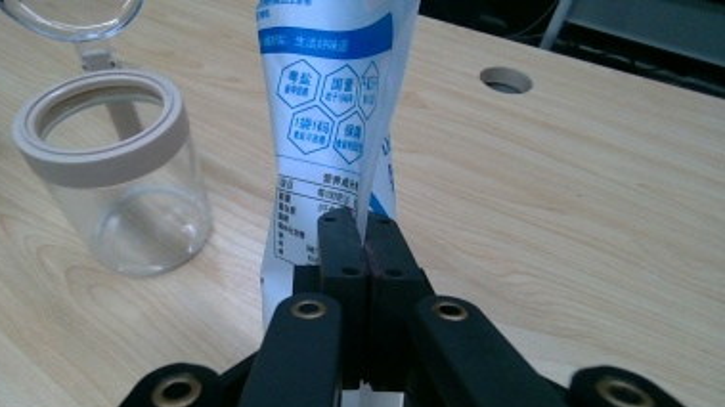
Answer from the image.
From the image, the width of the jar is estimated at 70 mm.
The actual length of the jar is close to 114 mm.
